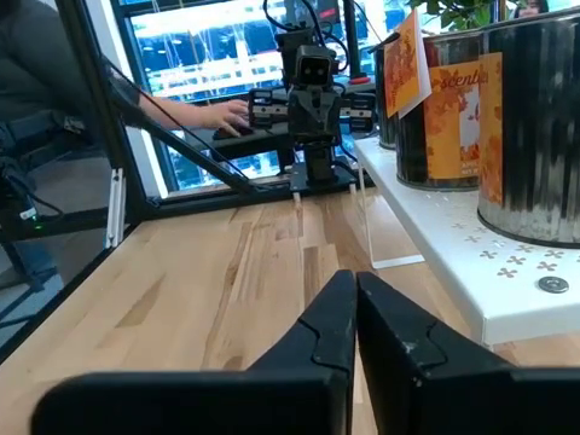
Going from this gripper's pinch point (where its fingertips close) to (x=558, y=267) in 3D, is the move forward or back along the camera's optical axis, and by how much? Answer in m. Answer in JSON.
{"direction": "forward", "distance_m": 0.038}

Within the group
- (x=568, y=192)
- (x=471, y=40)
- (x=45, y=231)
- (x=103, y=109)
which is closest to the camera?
(x=568, y=192)

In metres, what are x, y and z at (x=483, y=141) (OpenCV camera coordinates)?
(0.093, -0.036, 0.179)

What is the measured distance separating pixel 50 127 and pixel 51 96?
0.195 feet

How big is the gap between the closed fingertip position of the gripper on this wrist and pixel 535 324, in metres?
0.071

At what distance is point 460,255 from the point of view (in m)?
0.168

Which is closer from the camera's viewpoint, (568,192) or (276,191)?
(568,192)

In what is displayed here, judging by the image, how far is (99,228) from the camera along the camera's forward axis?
32.11 inches

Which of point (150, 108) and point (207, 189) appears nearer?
point (150, 108)

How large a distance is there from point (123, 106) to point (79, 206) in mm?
287

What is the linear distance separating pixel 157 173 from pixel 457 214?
0.799 metres

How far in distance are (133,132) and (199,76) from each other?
6.933 ft

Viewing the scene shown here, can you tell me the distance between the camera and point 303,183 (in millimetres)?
773

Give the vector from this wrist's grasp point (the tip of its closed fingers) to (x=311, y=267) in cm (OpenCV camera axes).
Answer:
(0.8, 4.5, 39.3)

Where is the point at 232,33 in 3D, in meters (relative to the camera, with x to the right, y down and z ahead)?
(-0.380, -1.237, 2.661)

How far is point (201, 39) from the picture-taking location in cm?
264.7

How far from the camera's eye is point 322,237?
581 millimetres

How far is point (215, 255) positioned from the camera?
0.588m

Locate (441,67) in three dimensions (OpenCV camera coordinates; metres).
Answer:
(0.086, -0.085, 0.214)

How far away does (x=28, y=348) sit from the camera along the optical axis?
44.8 cm

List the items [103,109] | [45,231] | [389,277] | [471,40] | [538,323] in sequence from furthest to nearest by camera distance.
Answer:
[45,231] > [103,109] > [389,277] > [471,40] > [538,323]

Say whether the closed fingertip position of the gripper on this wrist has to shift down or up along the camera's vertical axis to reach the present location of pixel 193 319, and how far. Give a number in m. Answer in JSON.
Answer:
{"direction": "down", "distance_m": 0.094}

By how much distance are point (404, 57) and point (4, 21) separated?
81.3 centimetres

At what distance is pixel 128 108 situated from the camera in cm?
72.3

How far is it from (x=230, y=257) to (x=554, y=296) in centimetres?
47.5

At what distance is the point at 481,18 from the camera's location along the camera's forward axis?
1.650 ft
